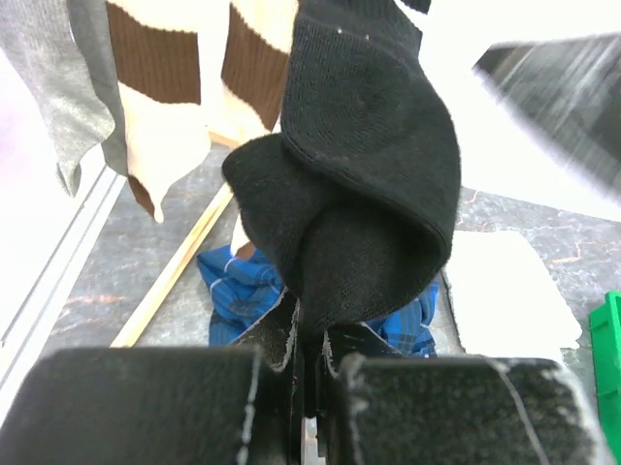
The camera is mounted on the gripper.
range delta the surface at (369, 47) minus the surface at (402, 363) (mm) = 76
range delta the surface at (418, 122) minus the surface at (201, 383) (mm) = 72
range delta the surface at (407, 315) minus the surface at (422, 217) (mm) = 353
depth of the surface at (58, 213) (mm) = 561
the surface at (201, 383) distance from the surface at (402, 363) (mm) = 17
